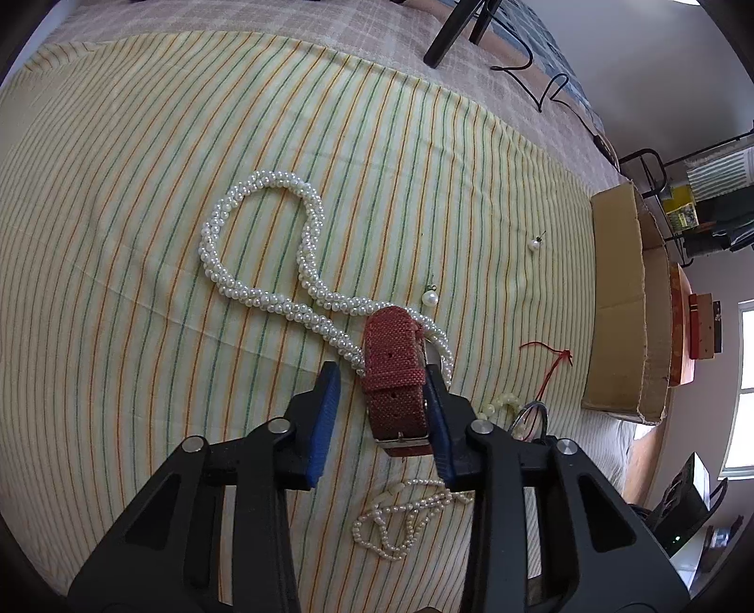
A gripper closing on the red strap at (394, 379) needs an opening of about 0.022 m.
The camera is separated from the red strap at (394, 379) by 0.097 m.
